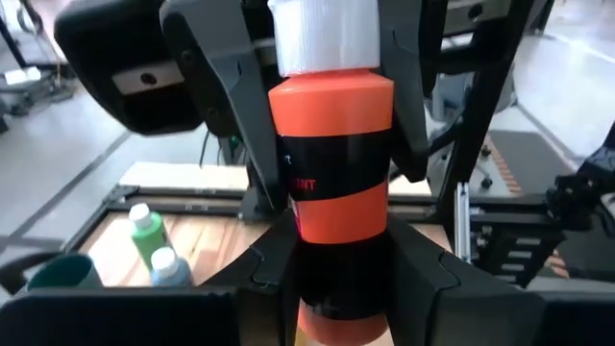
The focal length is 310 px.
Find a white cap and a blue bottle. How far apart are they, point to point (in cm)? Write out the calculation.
White cap: at (328, 29), depth ≈ 7.0 cm
Blue bottle: at (171, 274), depth ≈ 38.1 cm
Offset across the image ≈ 23.3 cm
Depth offset = 38.1 − 7.0 = 31.1 cm
Straight-line distance = √(offset across the image² + depth offset²) = √(23.3² + 31.1²) = 38.9 cm
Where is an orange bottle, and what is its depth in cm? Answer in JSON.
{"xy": [332, 102], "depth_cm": 6.8}
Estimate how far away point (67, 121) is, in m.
2.99
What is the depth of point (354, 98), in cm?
6.8
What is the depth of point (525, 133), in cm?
231.0
